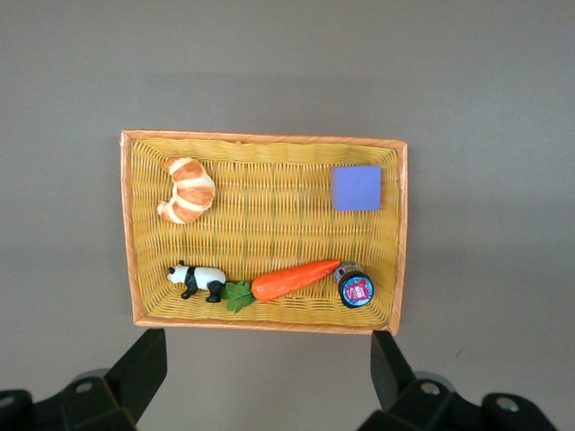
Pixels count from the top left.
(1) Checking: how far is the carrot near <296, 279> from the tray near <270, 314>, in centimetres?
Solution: 6.6 centimetres
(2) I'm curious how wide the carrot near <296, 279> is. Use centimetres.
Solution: 3.4 centimetres
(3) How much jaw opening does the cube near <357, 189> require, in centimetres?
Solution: 6.9 centimetres
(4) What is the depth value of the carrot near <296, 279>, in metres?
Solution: 0.534 metres
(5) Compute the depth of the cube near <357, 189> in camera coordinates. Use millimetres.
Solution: 478 millimetres
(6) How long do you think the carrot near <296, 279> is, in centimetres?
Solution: 14.3 centimetres
